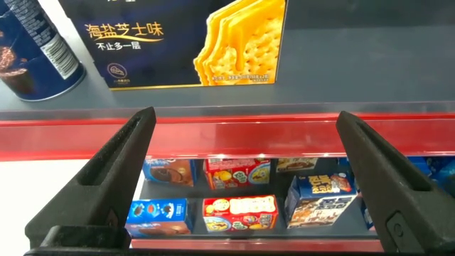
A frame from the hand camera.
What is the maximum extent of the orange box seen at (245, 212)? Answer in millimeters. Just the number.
146

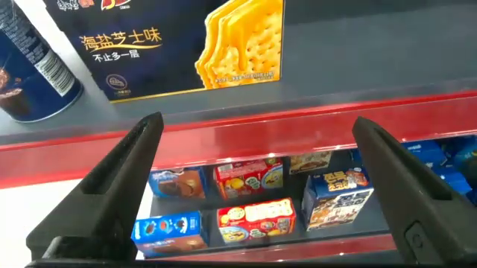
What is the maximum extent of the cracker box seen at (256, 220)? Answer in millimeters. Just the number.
145

